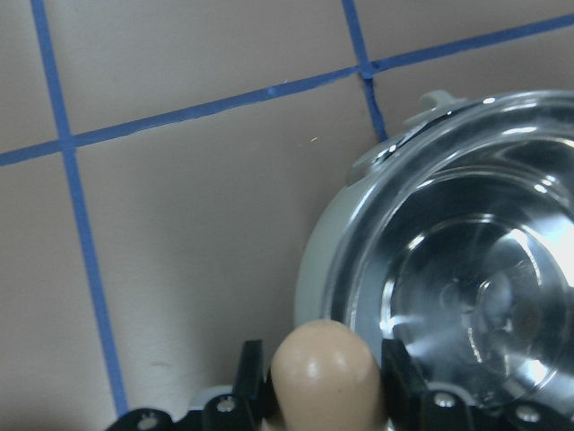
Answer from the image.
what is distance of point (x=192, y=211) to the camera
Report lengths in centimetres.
32.5 centimetres.
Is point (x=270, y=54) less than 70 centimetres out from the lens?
Yep.
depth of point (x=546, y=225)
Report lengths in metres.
0.280 metres.
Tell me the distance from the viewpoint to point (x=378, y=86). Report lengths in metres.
0.336 metres.
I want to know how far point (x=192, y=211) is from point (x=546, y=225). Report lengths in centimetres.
25.4 centimetres.
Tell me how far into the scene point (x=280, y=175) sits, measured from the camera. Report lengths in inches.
12.9 inches.
